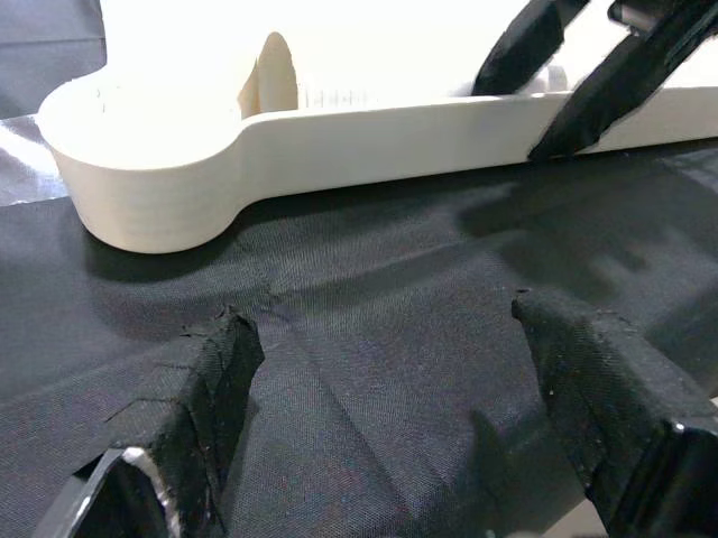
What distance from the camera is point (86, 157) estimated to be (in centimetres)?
13.3

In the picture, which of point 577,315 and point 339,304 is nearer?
point 577,315

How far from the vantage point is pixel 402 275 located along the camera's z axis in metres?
0.184

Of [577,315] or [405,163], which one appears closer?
[577,315]

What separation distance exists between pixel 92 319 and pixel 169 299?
0.024 meters

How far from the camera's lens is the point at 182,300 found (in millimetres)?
157

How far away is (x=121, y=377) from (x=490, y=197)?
7.04 inches

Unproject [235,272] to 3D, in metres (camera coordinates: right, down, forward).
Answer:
(-0.047, 0.001, 0.168)

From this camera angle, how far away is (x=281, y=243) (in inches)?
7.10

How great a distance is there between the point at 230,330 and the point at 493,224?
0.157 meters

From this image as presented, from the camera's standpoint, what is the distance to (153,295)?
0.156 meters

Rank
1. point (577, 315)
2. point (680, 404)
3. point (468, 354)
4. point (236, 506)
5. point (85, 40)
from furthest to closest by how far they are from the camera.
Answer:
point (85, 40), point (468, 354), point (236, 506), point (577, 315), point (680, 404)

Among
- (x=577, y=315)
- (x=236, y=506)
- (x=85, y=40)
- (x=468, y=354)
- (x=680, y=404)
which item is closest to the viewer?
(x=680, y=404)

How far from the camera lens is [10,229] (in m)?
0.167

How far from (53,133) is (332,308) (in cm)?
10.4

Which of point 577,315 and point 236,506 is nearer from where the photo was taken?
point 577,315

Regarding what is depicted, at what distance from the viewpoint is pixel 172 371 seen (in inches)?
2.89

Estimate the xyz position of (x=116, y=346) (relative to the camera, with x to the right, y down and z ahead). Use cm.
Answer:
(-7.7, 2.5, 14.1)

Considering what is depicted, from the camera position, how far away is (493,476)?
13.5 centimetres

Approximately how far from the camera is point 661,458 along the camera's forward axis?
0.060 m

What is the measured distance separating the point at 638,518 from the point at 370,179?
6.35 inches

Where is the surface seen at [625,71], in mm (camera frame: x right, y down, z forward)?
(101, -76, 172)

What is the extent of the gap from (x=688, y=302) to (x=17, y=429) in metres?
0.259
